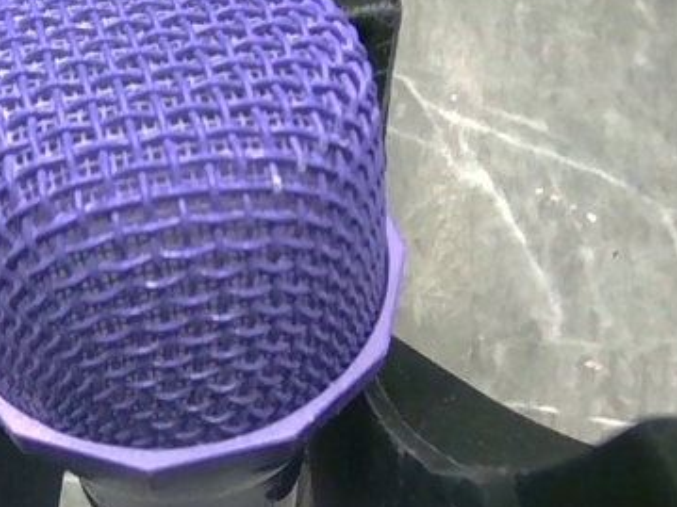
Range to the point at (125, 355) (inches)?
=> 2.6 inches.
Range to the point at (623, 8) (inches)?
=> 18.3 inches.
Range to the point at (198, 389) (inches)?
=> 2.7 inches.
